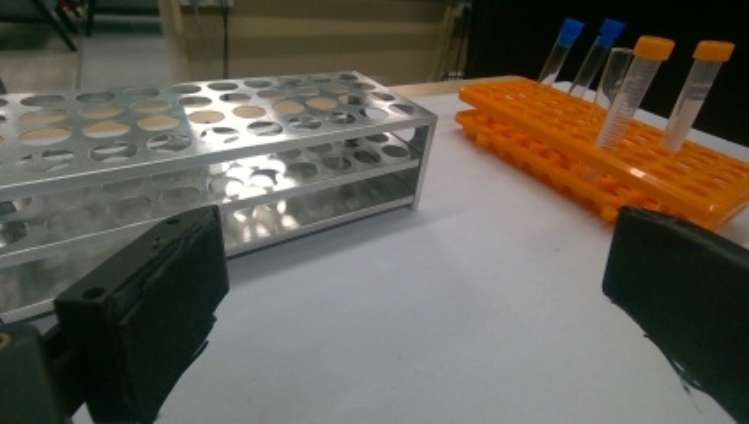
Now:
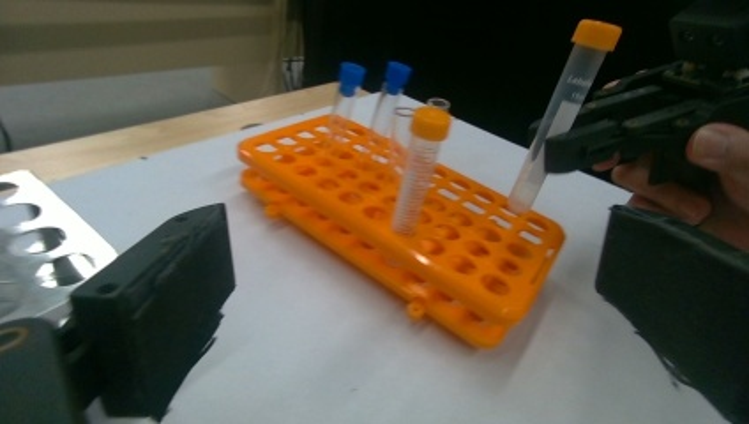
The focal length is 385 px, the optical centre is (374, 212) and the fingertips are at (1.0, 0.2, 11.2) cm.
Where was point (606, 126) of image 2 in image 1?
out of view
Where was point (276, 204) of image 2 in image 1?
[486, 134]
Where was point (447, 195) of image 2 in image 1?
[640, 138]
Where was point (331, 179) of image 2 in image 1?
[540, 115]
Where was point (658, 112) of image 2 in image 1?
out of view
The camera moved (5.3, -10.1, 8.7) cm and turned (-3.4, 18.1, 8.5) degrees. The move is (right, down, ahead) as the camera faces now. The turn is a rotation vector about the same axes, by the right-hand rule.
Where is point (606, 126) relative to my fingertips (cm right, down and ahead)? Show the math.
Match in image 1: out of view, so can't triangulate
Depth by eye ≈ 21.3 cm
Right of the camera ≈ 13.0 cm
Down from the camera ≈ -4.8 cm
Offset = (right, down, depth) - fingertips = (13.0, -4.8, 21.3) - (1.0, 0.2, 11.2) = (12.0, -5.0, 10.1) cm
Would the fingertips close on that exact spot? no
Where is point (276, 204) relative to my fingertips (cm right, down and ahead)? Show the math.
Match in image 1: (486, 134)
Lens distortion: small
Without the rotation = (486, 134) rotated by (3.4, -18.1, -8.5) degrees = (348, 106)
Disparity in y = 106 - 204 = -98 px
Pixels from centre = 106 - 212 = -106 px
Depth = (focal length · move down - pixels from centre · move ahead) / disparity = (385 · (-10.1) - (-106) · 8.7) / (-98) = (-3888.5 - (-922.2)) / (-98) = -2966.3 / (-98) = 30.3 cm
Right of the camera = (x - centre x) · depth / focal length = (276 - 374) · 30.3 / 385 = -7.7 cm
Down from the camera = (y - centre y) · depth / focal length = (204 - 212) · 30.3 / 385 = -0.6 cm
Offset = (right, down, depth) - fingertips = (-7.7, -0.6, 30.3) - (1.0, 0.2, 11.2) = (-8.7, -0.8, 19.1) cm
Would the fingertips close on that exact spot? no
